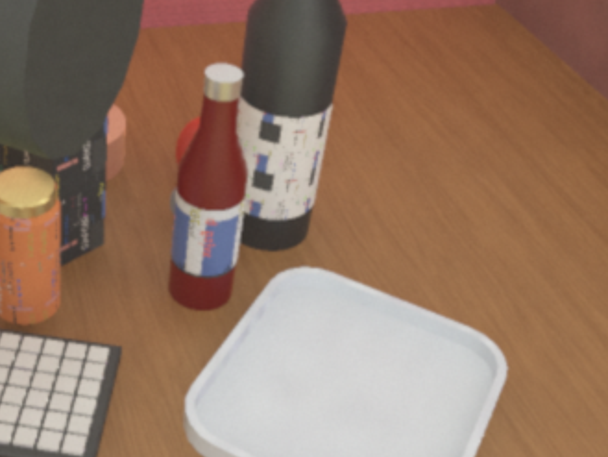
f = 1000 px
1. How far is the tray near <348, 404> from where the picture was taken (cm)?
84.6 cm
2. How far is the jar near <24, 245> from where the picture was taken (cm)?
79.8 cm
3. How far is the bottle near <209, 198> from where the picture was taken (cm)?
83.1 cm
